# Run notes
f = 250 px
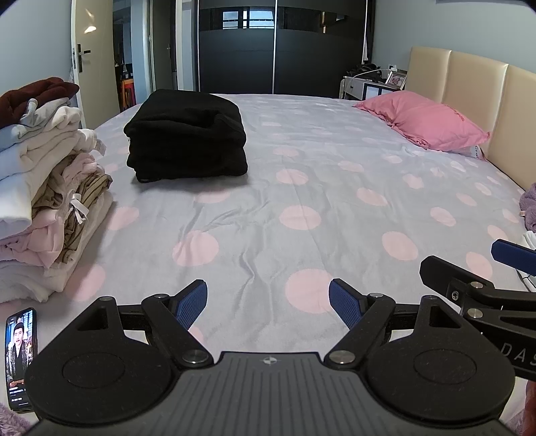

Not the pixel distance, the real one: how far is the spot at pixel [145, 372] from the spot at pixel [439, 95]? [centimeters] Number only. 178.0
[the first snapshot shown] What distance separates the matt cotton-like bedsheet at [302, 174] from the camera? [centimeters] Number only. 56.3
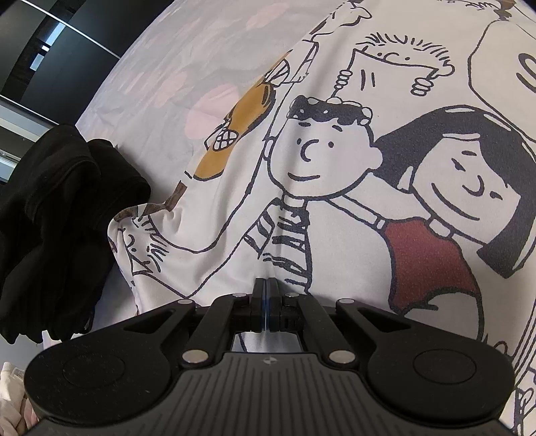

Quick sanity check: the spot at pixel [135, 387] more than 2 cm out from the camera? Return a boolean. True
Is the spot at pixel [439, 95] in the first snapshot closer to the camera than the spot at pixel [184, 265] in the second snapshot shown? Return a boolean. False
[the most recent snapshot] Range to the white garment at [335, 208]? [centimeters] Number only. 13.9
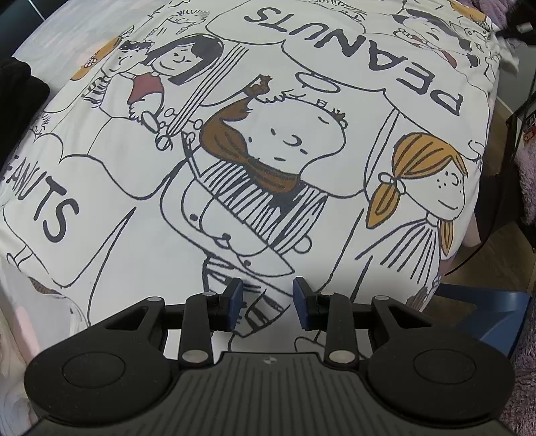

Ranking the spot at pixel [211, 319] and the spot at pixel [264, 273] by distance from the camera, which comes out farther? spot at pixel [264, 273]
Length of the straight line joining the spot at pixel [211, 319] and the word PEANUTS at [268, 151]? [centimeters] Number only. 14.3
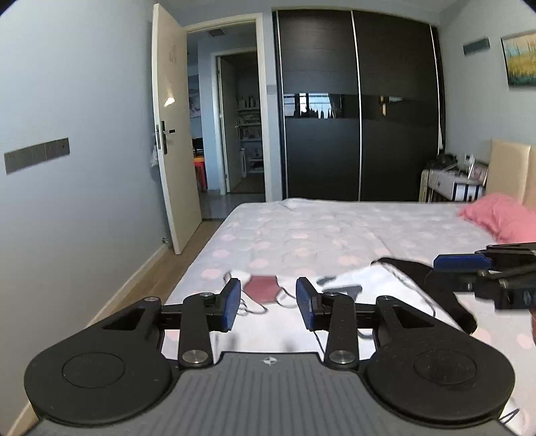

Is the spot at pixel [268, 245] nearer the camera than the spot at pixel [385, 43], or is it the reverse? spot at pixel [268, 245]
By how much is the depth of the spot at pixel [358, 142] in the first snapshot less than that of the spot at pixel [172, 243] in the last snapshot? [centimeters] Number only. 127.6
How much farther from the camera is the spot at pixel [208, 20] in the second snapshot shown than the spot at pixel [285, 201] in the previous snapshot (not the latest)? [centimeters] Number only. 21.0
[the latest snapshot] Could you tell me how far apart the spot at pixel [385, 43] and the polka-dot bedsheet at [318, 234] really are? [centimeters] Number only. 216.5
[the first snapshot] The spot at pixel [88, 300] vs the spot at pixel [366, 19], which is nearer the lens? spot at pixel [88, 300]
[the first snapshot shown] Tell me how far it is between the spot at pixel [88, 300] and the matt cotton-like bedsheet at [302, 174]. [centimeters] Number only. 48.8
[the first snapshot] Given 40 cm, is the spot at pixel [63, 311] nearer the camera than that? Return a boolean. True
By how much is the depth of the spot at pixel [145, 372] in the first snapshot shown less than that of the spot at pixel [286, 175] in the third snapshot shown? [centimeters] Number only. 14.3
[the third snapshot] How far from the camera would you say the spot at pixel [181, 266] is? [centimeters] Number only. 18.0
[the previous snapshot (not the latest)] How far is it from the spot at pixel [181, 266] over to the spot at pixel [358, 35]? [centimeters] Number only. 32.6
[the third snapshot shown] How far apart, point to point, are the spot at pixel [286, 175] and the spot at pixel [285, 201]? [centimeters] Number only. 2.1
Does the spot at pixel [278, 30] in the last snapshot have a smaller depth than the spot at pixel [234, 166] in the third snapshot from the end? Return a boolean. False
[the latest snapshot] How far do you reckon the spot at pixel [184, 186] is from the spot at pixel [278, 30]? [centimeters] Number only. 179.1
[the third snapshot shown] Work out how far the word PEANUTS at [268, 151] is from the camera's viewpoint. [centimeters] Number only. 19.8
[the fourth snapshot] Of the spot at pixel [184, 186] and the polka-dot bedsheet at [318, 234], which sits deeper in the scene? spot at pixel [184, 186]
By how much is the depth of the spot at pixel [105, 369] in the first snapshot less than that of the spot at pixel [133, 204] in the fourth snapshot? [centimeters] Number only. 150.0
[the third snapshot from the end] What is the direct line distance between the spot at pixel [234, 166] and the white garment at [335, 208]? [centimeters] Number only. 8.8
